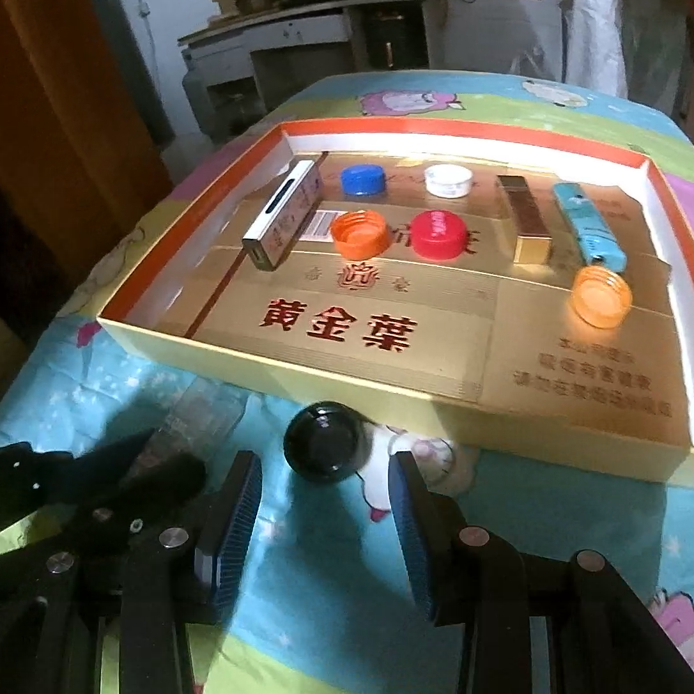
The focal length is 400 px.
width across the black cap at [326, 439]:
0.030 m.
